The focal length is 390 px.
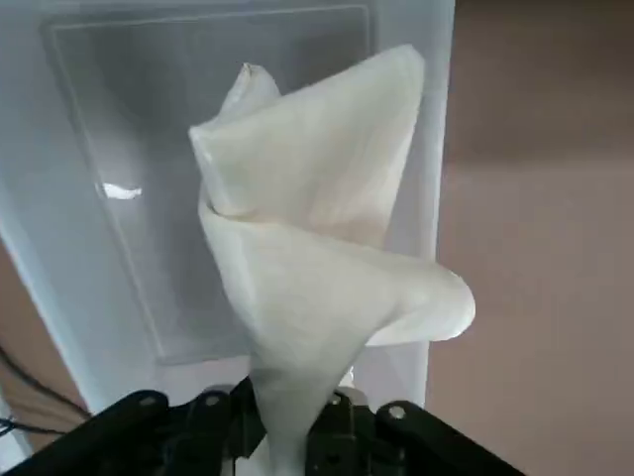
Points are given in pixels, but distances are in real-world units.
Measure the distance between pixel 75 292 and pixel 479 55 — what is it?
1.100ft

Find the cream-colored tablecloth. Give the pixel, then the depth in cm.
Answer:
(318, 259), 11.5 cm

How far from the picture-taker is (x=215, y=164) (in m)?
0.106

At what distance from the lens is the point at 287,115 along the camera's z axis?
11.9 cm

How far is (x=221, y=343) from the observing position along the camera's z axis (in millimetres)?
376

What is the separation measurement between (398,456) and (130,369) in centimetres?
30.2

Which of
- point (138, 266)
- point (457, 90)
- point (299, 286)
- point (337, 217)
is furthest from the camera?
point (138, 266)

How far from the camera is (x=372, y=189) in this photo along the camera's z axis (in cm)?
14.4

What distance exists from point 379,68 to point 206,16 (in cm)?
17.2

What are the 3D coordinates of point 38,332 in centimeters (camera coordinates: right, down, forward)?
(-25.4, 8.1, 34.5)

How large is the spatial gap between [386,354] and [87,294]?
0.837 feet

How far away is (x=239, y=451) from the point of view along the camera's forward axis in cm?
8.3

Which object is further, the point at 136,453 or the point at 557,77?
the point at 557,77

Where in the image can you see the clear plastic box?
(119, 238)

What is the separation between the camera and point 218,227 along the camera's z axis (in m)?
0.108

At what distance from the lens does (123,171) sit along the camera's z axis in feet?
0.953

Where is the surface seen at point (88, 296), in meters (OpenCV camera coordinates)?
(-0.169, 0.038, 0.280)

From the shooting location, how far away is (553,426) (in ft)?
1.638

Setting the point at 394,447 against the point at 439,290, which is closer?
the point at 394,447
